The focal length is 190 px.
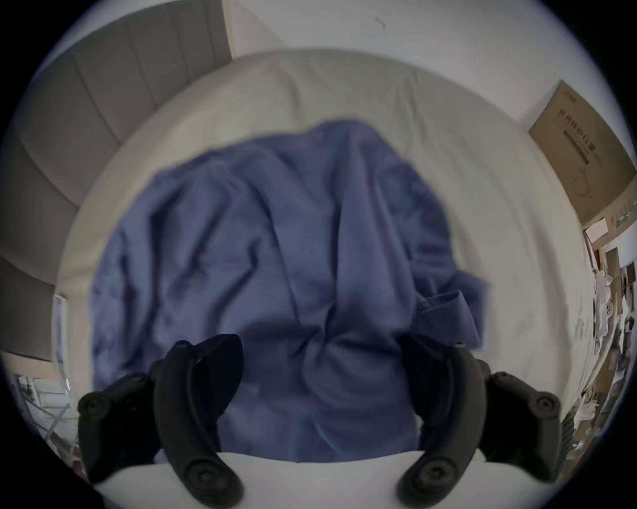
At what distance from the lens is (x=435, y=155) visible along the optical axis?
4.38 inches

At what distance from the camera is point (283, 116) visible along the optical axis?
11.9cm

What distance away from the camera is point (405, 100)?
13.4 cm

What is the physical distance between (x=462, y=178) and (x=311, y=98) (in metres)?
0.140

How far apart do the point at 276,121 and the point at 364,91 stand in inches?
3.79

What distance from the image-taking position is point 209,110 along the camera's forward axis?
127mm

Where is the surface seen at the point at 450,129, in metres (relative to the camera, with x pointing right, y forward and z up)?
(0.127, 0.126, 0.121)

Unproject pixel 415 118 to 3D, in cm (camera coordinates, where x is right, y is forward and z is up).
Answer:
(8.7, 12.5, 12.3)

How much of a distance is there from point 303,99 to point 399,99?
0.097m

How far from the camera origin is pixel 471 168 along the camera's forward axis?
0.111m

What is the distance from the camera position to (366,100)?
0.129 m

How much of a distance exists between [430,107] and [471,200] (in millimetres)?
121

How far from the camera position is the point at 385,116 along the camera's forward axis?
0.121 meters

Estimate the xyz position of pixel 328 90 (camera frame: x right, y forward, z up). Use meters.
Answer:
(0.009, 0.131, 0.153)

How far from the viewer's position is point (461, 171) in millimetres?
109

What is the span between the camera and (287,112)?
0.120 meters
